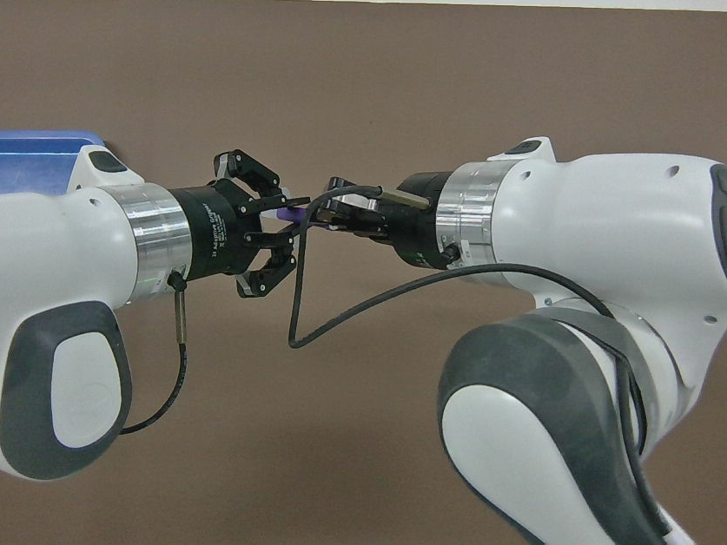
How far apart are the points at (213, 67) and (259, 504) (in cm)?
64.8
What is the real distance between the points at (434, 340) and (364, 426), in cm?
15.8
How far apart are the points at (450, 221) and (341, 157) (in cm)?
51.8
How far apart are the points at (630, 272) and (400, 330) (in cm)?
56.5
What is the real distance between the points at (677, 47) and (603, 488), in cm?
86.5
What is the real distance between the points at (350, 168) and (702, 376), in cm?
62.2
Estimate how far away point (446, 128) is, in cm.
91.0
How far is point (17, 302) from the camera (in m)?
0.340
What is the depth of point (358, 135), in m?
0.903
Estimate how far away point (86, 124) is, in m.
0.894
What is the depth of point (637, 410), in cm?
29.4
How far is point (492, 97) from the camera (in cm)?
92.3
